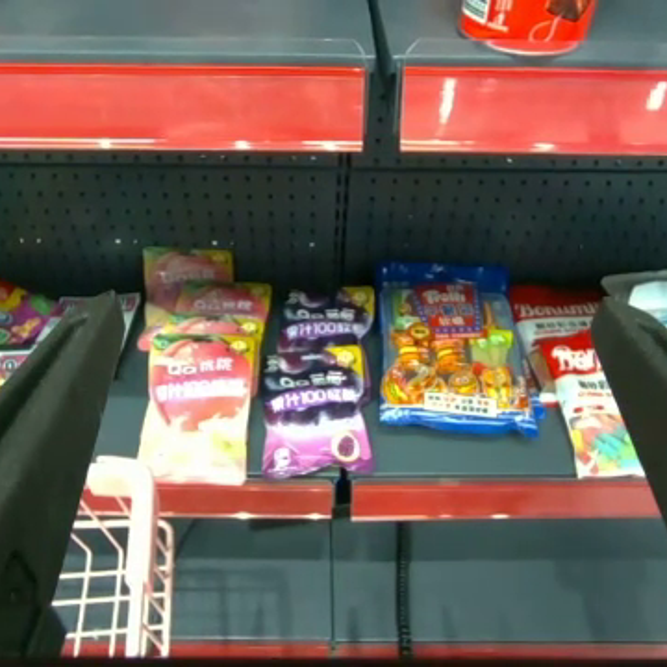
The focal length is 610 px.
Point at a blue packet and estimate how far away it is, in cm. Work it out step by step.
Position in the image: (454, 382)
Opposite edges: (384, 349), (519, 349)
Size in the image = 519 − 384 = 135 px
True size ≈ 15.2 cm
Depth = focal length × true size ÷ size in the image = 610 × 15.2 ÷ 135 = 68.7 cm
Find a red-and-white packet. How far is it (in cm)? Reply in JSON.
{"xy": [553, 312], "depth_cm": 73.0}
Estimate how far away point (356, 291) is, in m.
0.737
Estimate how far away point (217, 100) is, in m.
0.295
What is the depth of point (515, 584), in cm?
92.6
